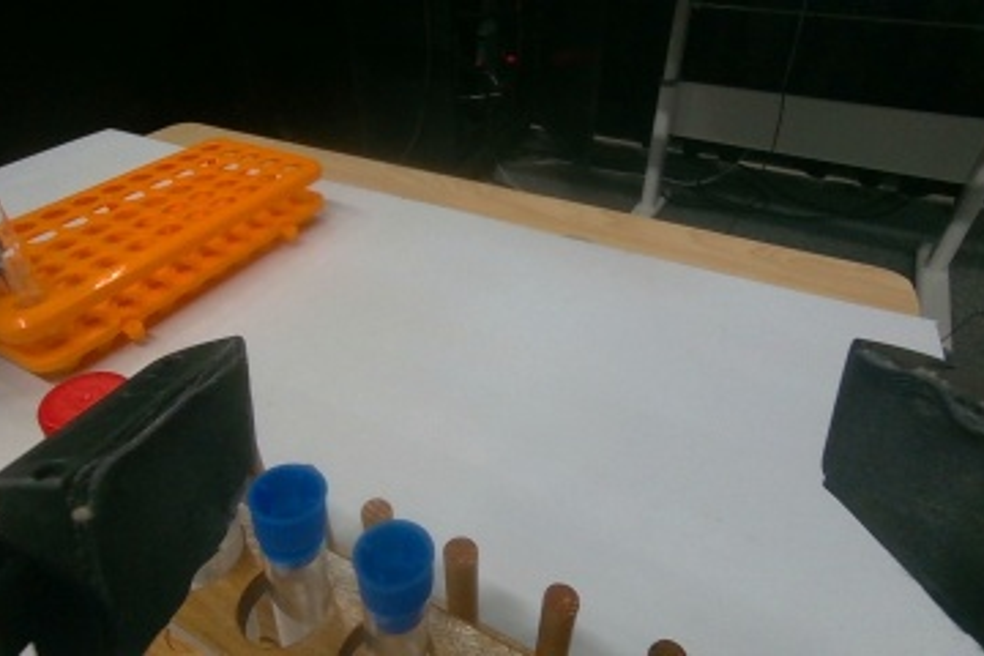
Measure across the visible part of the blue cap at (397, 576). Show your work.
True size ≈ 1.5 cm
Opposite edges: (359, 576), (433, 576)
Size in the image = 433 - 359 = 74 px
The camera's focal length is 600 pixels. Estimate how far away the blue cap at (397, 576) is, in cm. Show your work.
Distance from the camera = focal length * true size / size in the image = 600 * 1.5 / 74 = 12.2 cm
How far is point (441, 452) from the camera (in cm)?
29.4
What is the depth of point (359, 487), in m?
0.28
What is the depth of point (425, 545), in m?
0.12
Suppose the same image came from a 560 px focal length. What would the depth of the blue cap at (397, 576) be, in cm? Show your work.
Distance from the camera = focal length * true size / size in the image = 560 * 1.5 / 74 = 11.4 cm
